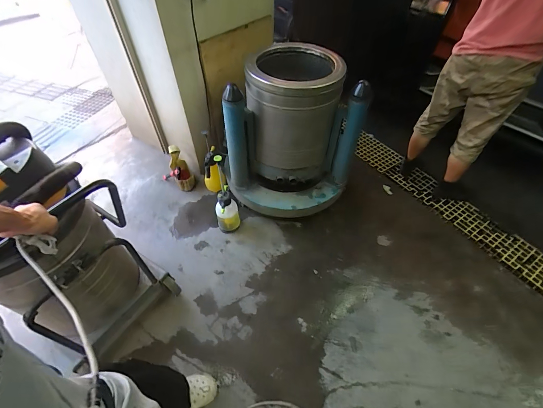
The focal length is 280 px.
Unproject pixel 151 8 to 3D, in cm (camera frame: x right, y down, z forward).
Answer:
(-51.8, -84.7, 120.9)

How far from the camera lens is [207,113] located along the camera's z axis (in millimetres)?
1663

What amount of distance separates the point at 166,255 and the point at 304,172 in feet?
2.921

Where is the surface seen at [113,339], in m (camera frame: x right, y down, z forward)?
(-0.653, 0.559, 1.157)

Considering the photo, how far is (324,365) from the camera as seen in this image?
3.953ft

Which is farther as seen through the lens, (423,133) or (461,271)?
(423,133)

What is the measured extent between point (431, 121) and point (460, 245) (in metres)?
0.743

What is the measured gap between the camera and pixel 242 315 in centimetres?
134.1

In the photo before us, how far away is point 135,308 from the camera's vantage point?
121.8 centimetres

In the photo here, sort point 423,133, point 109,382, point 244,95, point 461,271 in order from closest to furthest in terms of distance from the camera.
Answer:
point 109,382 → point 244,95 → point 461,271 → point 423,133

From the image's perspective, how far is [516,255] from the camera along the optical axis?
1551 millimetres

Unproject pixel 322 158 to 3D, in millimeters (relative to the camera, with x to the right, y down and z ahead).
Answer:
(286, -254, 1550)

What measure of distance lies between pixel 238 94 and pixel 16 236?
997 millimetres

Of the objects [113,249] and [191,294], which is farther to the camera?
[191,294]

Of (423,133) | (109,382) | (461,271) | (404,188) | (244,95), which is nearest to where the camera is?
(109,382)

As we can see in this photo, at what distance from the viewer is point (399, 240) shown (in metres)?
1.632

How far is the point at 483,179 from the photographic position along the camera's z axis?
1.807 meters

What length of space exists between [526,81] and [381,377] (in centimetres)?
145.8

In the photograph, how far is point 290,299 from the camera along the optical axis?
1400 mm

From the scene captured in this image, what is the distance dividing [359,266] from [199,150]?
3.976ft

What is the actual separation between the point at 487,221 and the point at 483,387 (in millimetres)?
944

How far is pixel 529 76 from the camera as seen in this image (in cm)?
124.6

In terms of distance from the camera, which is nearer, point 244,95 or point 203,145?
point 244,95
